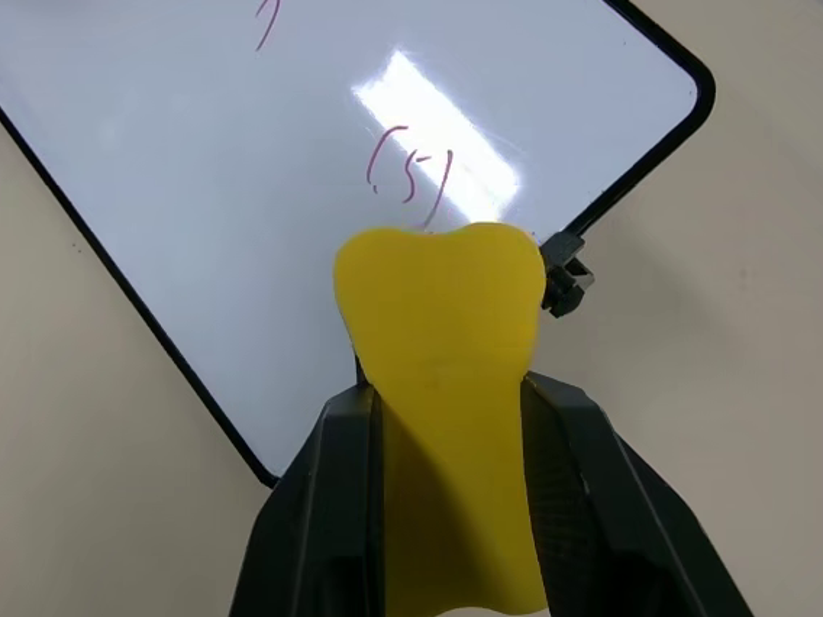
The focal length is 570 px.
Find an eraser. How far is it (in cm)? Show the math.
Location: (445, 422)
Endpoints: (435, 233), (469, 605)
Span in the image = √((469 - 435)² + (605 - 233)²) = 374 px
Physical span ≈ 6.3 cm
Depth = focal length × physical span / span in the image = 570 × 6.3 / 374 = 9.6 cm
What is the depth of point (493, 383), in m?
0.096
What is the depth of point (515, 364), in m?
0.097
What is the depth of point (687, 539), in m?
0.063
